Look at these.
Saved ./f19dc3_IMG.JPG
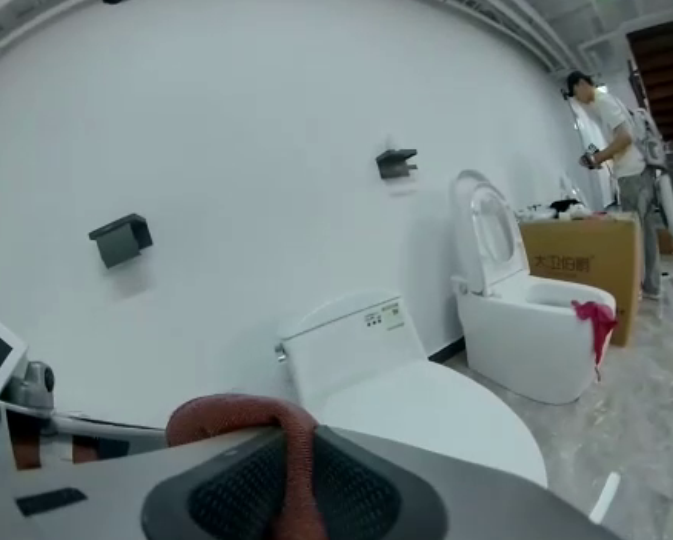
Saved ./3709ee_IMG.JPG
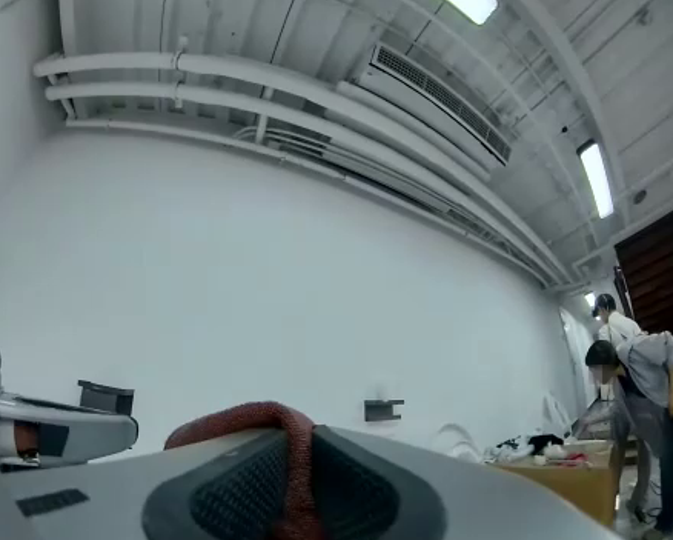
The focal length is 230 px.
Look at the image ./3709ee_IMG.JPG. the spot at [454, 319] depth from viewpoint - 162 cm
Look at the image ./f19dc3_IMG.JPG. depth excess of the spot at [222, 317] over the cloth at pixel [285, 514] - 71 cm
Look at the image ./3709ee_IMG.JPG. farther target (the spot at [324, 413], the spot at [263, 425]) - the spot at [324, 413]
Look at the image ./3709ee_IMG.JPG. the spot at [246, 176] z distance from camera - 135 cm
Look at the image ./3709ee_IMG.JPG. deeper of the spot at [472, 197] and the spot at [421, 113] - the spot at [472, 197]
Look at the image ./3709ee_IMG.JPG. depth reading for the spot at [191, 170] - 118 cm
